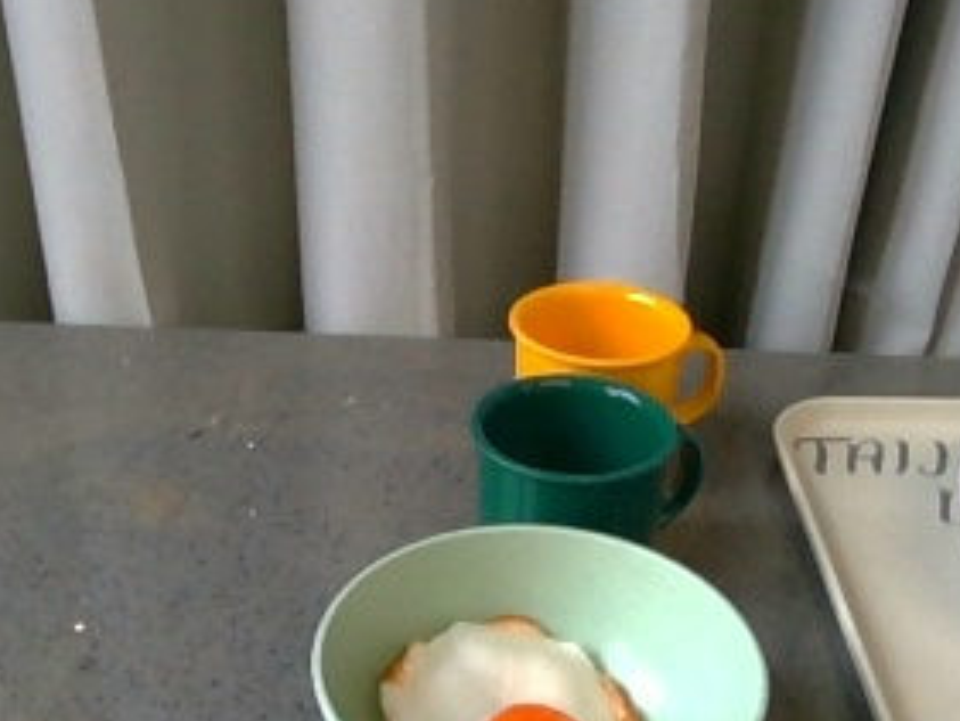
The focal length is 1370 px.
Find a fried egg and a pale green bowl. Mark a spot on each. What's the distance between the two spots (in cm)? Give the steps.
Fried egg: pixel (503, 719), depth ≈ 41.5 cm
Pale green bowl: pixel (654, 623), depth ≈ 43.9 cm
Offset across the image ≈ 5.6 cm
Depth offset = 43.9 - 41.5 = 2.4 cm
Total distance = √(offset across the image² + depth offset²) = √(5.6² + 2.4²) = 6.1 cm
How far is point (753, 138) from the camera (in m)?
0.660
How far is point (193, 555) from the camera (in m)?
0.534
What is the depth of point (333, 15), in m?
0.599
